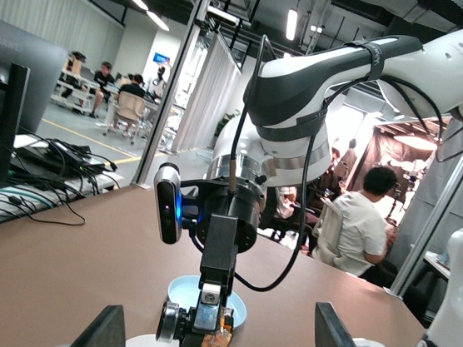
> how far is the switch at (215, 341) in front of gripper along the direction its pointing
~0.170 m.
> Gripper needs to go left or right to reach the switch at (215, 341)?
Left.
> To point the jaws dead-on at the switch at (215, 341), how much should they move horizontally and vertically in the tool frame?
Left 0.019 m, down 0.117 m.
